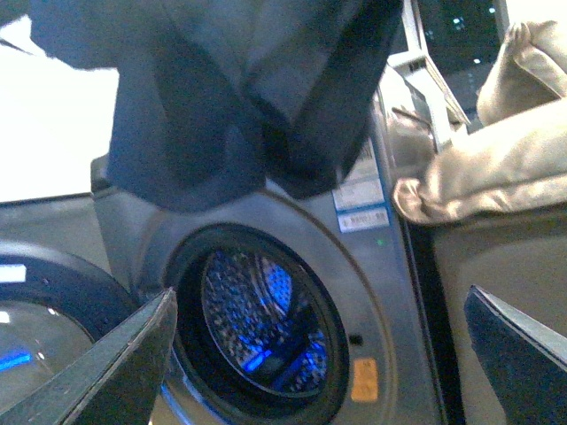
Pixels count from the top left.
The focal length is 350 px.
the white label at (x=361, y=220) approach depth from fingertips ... 0.292 m
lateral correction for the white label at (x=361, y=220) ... right 0.084 m
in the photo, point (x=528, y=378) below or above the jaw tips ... below
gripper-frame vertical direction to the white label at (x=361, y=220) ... down
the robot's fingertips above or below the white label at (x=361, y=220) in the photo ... below
